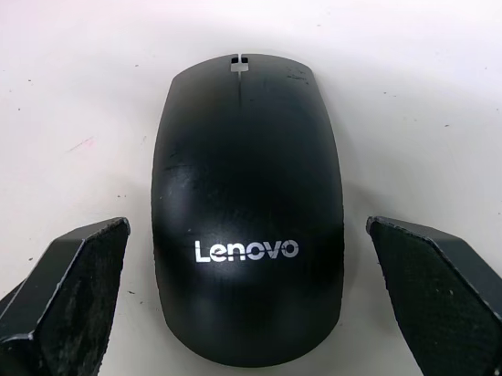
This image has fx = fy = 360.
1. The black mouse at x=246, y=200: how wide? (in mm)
Roughly 56mm.
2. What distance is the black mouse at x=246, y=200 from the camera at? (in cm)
About 9.5cm from the camera.
